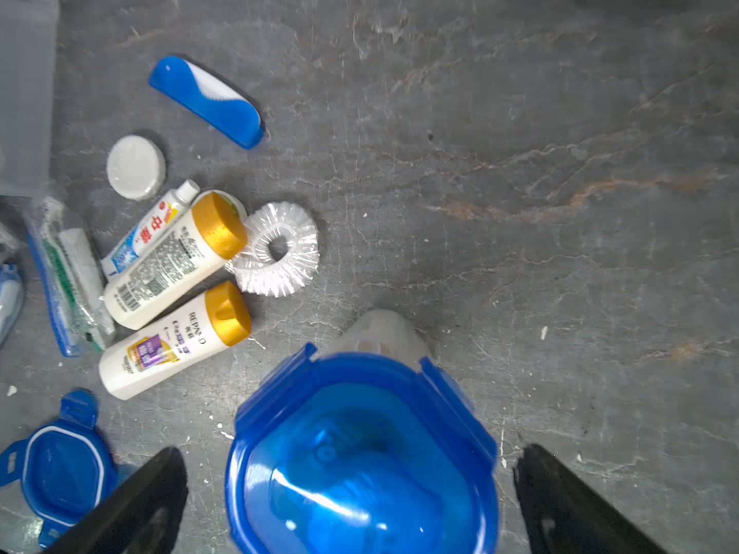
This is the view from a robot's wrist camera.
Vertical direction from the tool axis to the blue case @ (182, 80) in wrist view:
up
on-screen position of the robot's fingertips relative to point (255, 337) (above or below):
below
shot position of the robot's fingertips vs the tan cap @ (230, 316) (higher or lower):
lower
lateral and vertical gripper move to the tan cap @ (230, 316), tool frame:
left by 8.8 cm and down by 4.9 cm
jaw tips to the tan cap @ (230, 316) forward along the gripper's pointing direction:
14.0 cm
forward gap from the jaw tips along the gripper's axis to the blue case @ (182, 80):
22.8 cm
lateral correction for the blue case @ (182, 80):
left
